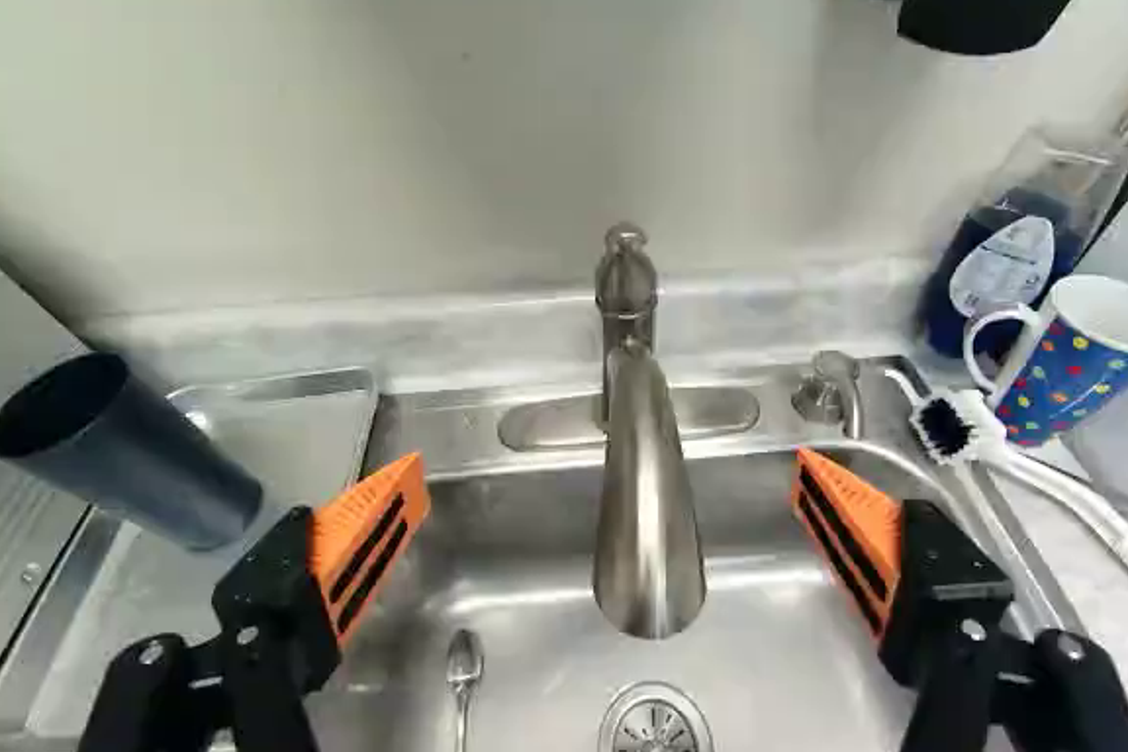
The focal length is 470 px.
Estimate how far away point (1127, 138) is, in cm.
37.2
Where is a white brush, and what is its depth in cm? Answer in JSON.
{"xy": [1085, 514], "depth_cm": 37.5}
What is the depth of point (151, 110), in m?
0.334
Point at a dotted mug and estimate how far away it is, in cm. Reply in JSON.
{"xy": [1078, 363], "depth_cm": 35.1}
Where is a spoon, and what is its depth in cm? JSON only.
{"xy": [463, 664], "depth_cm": 50.1}
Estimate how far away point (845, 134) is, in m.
0.384
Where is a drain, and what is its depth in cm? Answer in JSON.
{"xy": [658, 749], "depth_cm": 46.7}
